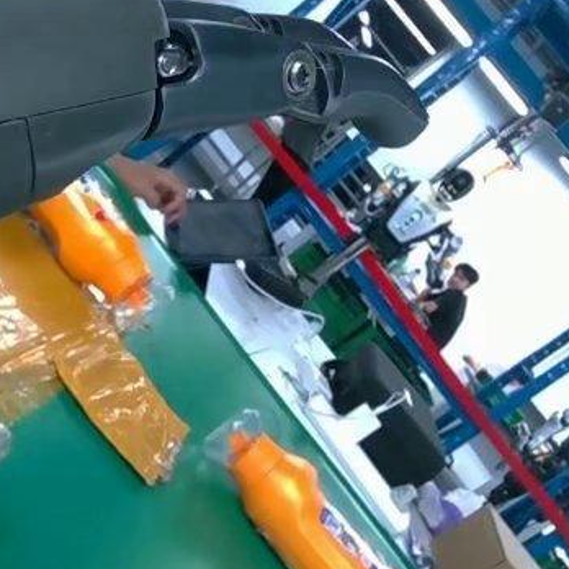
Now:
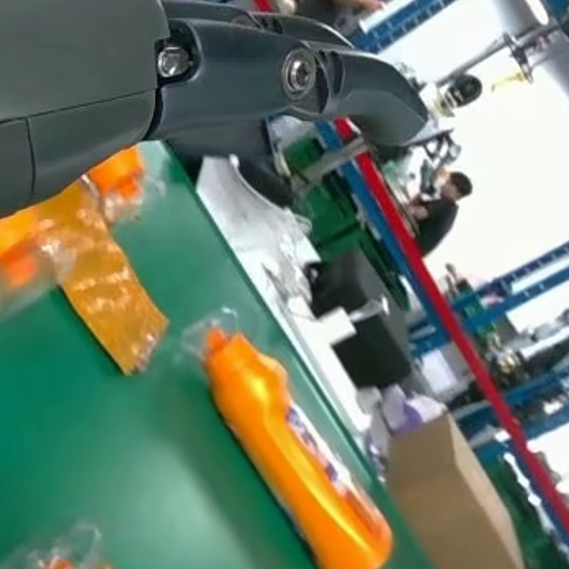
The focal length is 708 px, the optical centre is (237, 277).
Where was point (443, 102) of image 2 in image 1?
[438, 197]
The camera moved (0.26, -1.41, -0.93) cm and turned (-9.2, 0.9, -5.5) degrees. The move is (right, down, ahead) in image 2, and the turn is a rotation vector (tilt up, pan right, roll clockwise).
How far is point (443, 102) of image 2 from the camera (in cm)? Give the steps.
Same point in image 1: (438, 197)
Lens distortion: small
Corrected for the turn = (438, 197) rotated by (9.2, -0.9, 5.5) degrees = (444, 99)
Disparity in y = 99 - 102 = -3 px, too small to triangulate
Depth ≈ 357.5 cm
